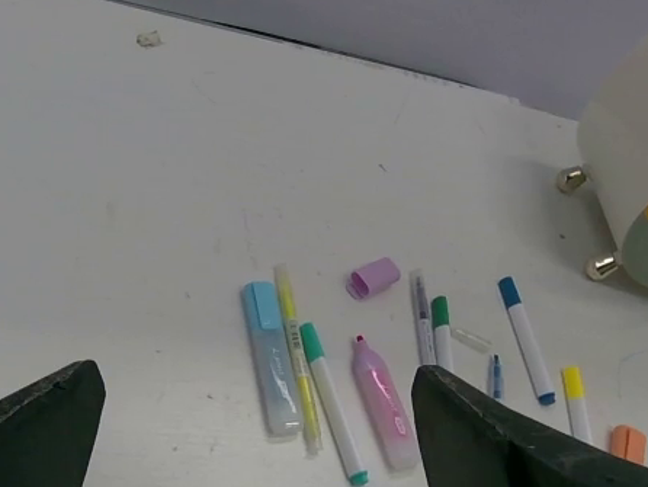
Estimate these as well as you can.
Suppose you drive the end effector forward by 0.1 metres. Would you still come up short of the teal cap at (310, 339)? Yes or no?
yes
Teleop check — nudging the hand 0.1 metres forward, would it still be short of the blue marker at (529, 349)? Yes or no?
yes
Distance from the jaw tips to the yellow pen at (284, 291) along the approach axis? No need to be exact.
Around 0.21 metres to go.
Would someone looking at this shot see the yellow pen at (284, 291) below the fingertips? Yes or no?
No.
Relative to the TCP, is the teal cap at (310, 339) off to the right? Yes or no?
yes
